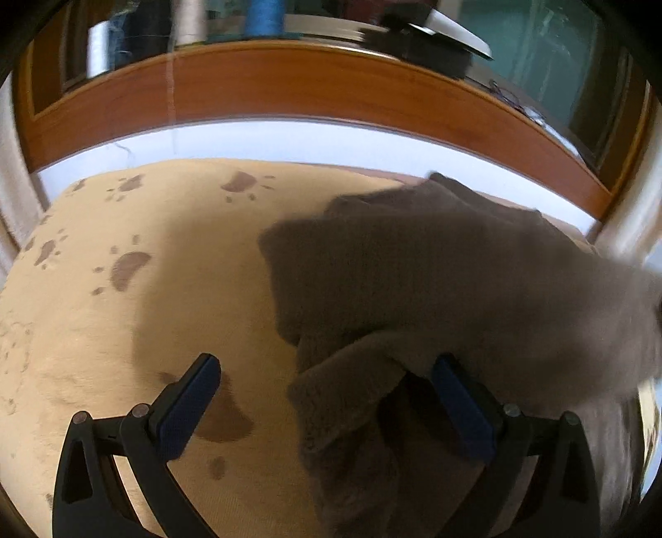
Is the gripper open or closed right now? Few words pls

open, jaws apart

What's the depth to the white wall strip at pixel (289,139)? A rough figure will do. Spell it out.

thirty centimetres

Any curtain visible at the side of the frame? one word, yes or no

Yes

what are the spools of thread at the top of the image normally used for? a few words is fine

sewing fabric

